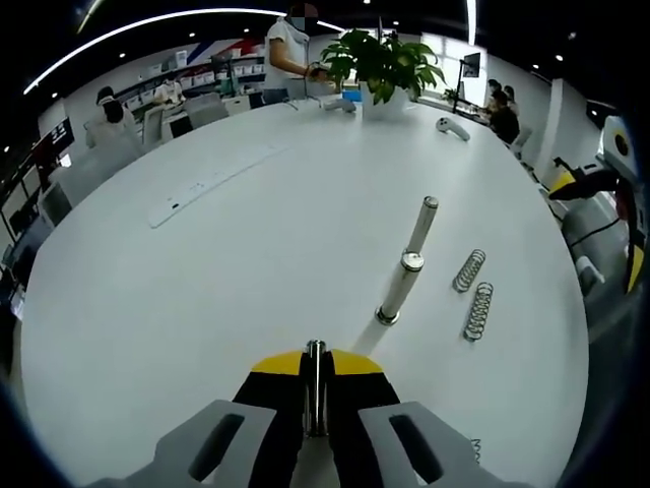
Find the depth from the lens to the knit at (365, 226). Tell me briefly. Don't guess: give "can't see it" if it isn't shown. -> can't see it
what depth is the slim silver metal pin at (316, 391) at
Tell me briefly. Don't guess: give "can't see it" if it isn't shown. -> Close to 8.9 centimeters.
